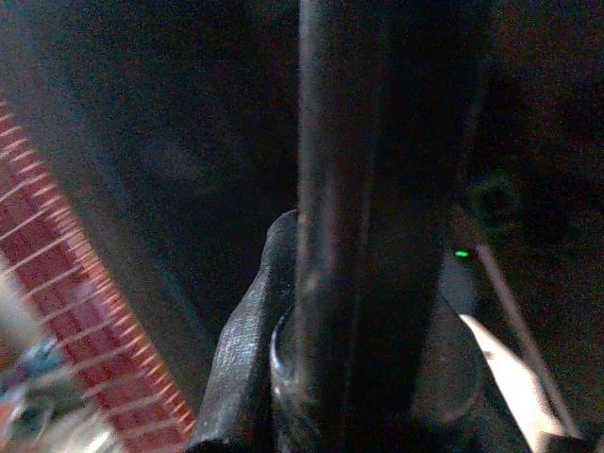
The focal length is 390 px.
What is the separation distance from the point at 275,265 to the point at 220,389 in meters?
0.025

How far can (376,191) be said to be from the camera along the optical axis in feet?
0.188

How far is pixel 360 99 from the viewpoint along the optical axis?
56 mm

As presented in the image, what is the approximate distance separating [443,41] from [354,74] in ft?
0.041

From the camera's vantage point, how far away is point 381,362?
60 millimetres

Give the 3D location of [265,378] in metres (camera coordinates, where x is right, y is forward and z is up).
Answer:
(-0.006, 0.059, -0.024)

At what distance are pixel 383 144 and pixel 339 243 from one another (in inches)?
0.64

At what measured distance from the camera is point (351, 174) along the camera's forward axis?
0.057m

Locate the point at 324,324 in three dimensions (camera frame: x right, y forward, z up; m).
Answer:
(0.003, 0.060, -0.015)

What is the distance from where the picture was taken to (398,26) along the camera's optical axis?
0.053 m

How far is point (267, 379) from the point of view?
0.059m

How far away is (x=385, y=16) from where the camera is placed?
5.3 centimetres

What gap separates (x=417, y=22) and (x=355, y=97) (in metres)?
0.013

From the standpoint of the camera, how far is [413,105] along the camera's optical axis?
55 mm

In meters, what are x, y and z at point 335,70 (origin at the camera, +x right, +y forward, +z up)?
(0.005, 0.056, 0.023)

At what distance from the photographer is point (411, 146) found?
0.184ft

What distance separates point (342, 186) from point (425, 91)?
0.059ft
